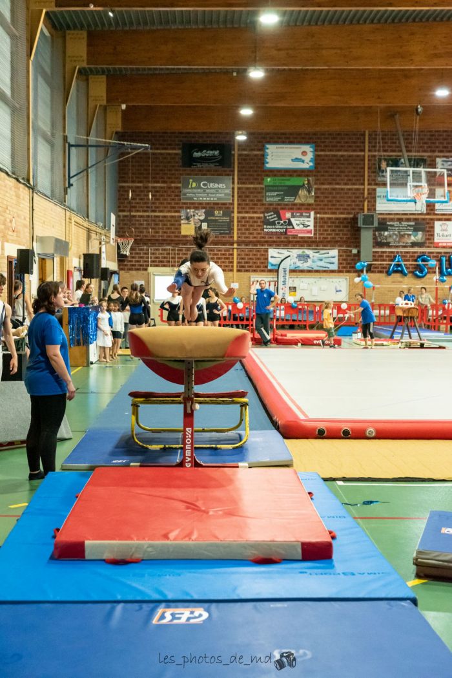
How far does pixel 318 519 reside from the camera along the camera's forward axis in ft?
9.77

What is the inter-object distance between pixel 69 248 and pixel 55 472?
1105cm

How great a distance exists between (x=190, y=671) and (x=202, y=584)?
577 mm

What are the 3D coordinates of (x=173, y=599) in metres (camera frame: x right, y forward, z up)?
(-0.20, 2.35, -1.01)

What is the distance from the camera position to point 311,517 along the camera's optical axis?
301cm

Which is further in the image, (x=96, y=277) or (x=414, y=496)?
(x=96, y=277)

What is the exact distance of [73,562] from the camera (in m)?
2.66

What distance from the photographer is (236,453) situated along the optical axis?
4562 mm

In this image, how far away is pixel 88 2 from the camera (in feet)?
38.6

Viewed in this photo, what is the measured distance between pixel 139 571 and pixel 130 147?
15254 millimetres

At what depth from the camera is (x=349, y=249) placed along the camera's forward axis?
2203 cm

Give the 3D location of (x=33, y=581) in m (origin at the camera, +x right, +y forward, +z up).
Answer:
(-0.78, 2.46, -0.98)

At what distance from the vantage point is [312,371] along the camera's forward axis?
8.50m

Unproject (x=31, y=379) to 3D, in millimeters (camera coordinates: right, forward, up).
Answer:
(-1331, 4172, -275)

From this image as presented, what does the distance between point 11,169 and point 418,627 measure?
1091 centimetres

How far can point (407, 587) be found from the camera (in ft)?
8.09

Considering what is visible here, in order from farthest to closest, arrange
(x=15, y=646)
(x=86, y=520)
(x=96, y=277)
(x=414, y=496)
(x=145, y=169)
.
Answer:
(x=145, y=169) > (x=96, y=277) > (x=414, y=496) > (x=86, y=520) > (x=15, y=646)

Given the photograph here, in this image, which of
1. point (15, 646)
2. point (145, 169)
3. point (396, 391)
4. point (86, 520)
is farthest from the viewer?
point (145, 169)

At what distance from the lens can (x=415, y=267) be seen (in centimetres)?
2208

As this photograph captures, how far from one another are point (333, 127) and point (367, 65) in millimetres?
7341

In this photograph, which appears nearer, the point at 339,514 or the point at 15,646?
the point at 15,646

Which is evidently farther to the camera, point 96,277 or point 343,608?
point 96,277

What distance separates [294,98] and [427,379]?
10.9m
